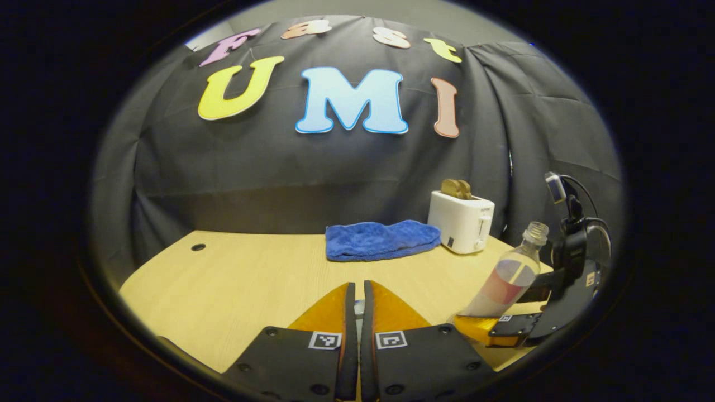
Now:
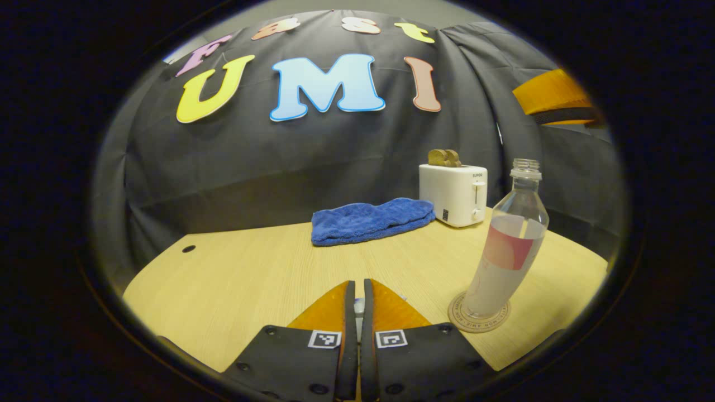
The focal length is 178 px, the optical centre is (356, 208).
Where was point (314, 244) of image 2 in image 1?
[328, 259]
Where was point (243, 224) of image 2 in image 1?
[255, 229]
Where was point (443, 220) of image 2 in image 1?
[448, 246]
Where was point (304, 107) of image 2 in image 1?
[330, 122]
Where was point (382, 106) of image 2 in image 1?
[405, 130]
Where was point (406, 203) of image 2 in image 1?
[416, 226]
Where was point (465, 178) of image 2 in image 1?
[473, 211]
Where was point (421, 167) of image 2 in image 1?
[433, 194]
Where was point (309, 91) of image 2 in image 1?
[337, 106]
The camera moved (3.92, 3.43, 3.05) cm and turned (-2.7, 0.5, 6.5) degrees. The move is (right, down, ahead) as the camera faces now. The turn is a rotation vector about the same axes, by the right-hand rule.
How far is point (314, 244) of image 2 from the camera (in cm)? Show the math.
Match in image 1: (328, 259)
Lens distortion: too large to triangulate
Estimated depth ≈ 40.9 cm
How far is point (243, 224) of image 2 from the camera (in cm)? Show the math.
Match in image 1: (255, 229)
Lens distortion: too large to triangulate
Estimated depth ≈ 51.8 cm
